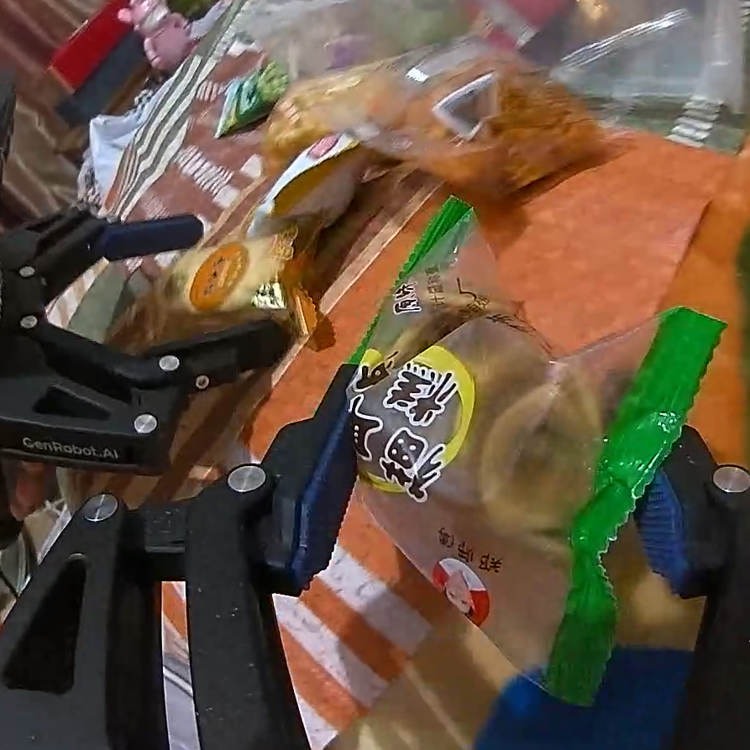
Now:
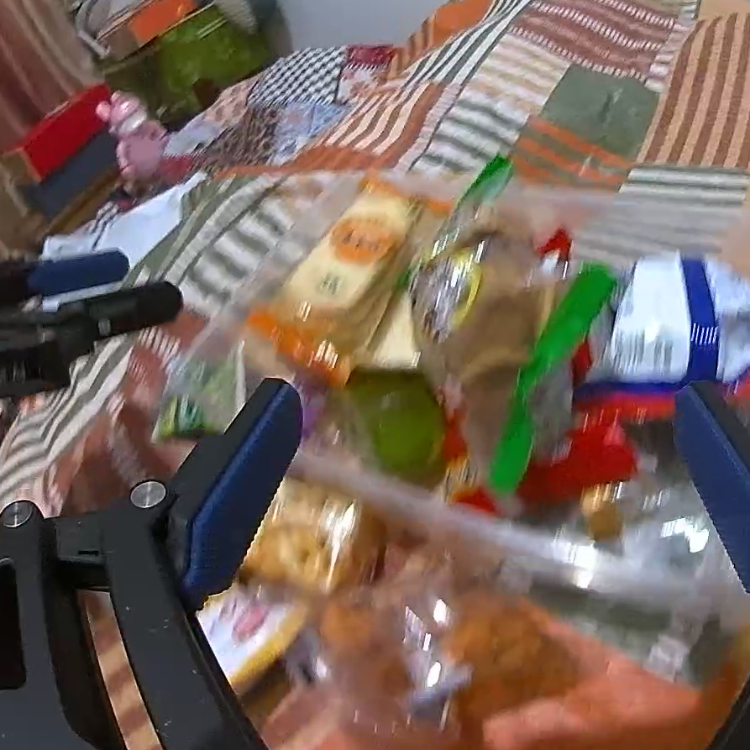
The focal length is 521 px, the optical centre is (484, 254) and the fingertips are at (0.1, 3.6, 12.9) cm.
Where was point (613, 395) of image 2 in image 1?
out of view
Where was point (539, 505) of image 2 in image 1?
[543, 24]
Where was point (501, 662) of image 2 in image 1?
[528, 112]
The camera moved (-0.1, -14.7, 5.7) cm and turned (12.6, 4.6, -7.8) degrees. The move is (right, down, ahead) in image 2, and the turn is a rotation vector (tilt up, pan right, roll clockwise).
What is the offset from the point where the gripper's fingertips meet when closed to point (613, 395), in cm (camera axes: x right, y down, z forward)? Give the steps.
In image 1: out of view, so can't triangulate
Depth ~ 17.0 cm
Right of the camera ~ 4.4 cm
Down from the camera ~ 4.8 cm
From the fingertips = (right, down, depth) - fingertips = (4.4, 4.8, 17.0) - (0.1, 3.6, 12.9) = (4.3, 1.2, 4.1) cm
Between the fingers? no
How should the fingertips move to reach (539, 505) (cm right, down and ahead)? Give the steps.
In image 1: (543, 24)
Lens distortion: too large to triangulate
Depth ~ 18.5 cm
Right of the camera ~ 2.1 cm
Down from the camera ~ 9.7 cm
From the fingertips = (right, down, depth) - fingertips = (2.1, 9.7, 18.5) - (0.1, 3.6, 12.9) = (2.0, 6.1, 5.6) cm
Between the fingers? no
